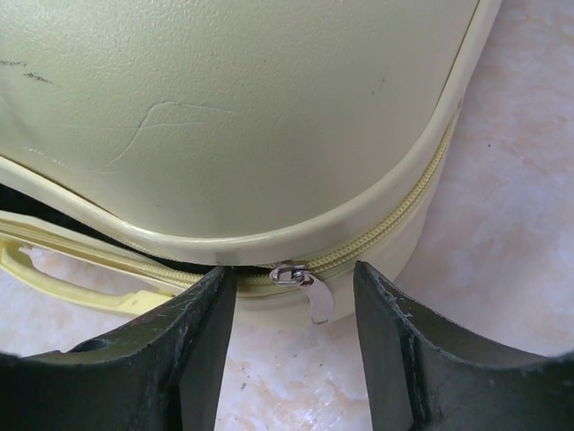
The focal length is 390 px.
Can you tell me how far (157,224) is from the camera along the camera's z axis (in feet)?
0.415

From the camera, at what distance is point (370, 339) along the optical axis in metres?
0.118

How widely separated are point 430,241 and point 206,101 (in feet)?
0.676

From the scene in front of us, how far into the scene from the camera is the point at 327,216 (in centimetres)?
12.0

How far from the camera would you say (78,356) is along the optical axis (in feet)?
0.215

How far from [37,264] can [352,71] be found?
37.5 centimetres

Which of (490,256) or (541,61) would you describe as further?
(541,61)

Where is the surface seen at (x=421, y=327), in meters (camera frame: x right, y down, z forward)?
(0.030, 0.025, 0.084)

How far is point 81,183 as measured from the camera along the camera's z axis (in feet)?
0.406

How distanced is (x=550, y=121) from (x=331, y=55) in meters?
0.255

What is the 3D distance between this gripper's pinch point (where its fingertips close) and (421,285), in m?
0.130

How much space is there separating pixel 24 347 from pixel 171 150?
317mm

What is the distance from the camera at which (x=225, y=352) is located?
126mm

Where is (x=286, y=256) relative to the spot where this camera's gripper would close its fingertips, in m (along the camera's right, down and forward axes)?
(-0.003, -0.008, -0.019)

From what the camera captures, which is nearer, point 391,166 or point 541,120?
point 391,166

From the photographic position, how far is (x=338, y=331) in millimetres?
249

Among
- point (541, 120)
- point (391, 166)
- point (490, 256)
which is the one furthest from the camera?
point (541, 120)

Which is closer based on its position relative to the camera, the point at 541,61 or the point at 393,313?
the point at 393,313

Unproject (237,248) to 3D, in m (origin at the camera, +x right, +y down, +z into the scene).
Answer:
(-0.016, 0.010, 0.125)

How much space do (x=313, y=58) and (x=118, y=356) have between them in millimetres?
74

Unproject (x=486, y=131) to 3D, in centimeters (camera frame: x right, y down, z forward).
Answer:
(15.0, -6.3, 28.4)

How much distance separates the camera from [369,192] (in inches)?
4.72

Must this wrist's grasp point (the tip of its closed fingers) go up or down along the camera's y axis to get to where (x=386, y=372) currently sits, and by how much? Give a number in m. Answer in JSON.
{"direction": "down", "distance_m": 0.019}

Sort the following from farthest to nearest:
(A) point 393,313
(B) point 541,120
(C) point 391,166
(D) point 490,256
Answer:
(B) point 541,120, (D) point 490,256, (C) point 391,166, (A) point 393,313

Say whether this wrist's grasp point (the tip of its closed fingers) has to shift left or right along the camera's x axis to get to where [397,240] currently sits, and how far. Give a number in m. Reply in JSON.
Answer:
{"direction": "right", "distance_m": 0.044}

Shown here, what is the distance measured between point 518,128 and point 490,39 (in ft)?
0.332

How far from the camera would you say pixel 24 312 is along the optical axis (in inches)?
13.53
